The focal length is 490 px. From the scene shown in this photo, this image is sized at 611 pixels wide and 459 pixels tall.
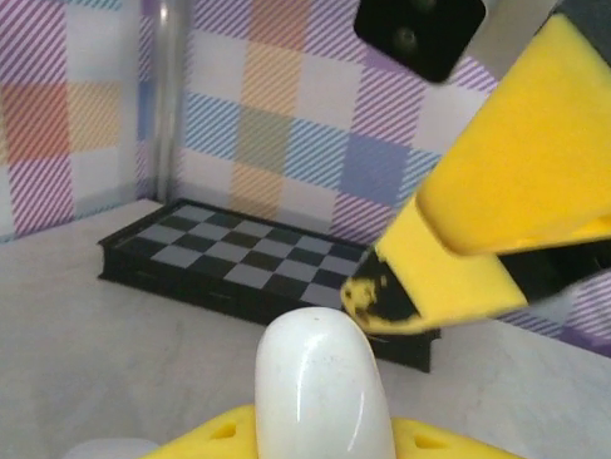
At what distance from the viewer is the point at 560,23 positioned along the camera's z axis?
7.7cm

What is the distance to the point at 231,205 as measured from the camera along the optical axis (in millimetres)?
802

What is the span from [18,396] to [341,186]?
1.582 ft

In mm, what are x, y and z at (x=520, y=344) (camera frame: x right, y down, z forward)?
(246, 131, 545)

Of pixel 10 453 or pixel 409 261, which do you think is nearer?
pixel 409 261

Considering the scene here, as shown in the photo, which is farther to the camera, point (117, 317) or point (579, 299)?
point (579, 299)

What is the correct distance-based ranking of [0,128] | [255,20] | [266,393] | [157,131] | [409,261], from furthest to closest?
[157,131] > [255,20] > [0,128] > [409,261] > [266,393]

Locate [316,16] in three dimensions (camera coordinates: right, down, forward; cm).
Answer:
(1.6, -28.3, 67.2)

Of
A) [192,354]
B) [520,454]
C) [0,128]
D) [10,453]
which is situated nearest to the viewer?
[10,453]

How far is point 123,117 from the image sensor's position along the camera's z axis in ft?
2.395

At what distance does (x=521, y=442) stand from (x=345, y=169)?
1.409ft

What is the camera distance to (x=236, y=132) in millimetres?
764

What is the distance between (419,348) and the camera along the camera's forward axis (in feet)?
1.506

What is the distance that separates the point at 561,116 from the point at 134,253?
1.579 feet

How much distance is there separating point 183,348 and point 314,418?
15.83 inches

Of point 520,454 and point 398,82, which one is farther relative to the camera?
point 398,82

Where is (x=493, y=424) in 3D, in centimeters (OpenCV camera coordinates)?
(16.3, 16.9, 40.9)

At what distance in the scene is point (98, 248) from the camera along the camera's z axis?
1.942 ft

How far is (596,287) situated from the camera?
2.001 feet

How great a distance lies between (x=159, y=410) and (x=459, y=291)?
0.940 ft

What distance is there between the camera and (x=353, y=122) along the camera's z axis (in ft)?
2.259

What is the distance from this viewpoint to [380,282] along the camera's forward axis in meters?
0.155

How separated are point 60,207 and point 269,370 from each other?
0.672 meters
